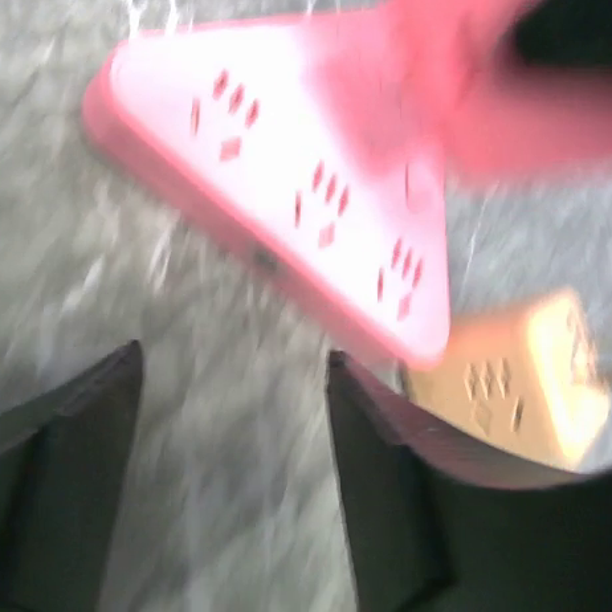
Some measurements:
What distance lies between the tan socket cube at pixel (514, 380) and the tips of the gripper?
10.7 cm.

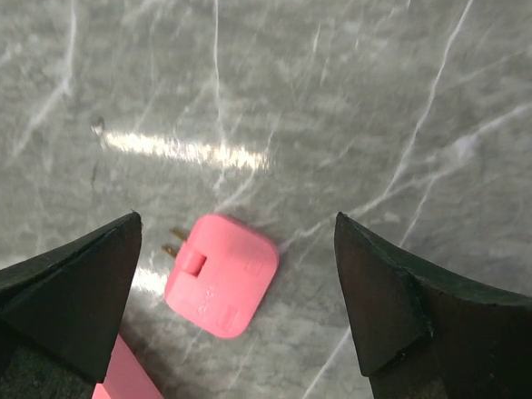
What distance lies between the pink block and the tips of the gripper?
13.2 cm.

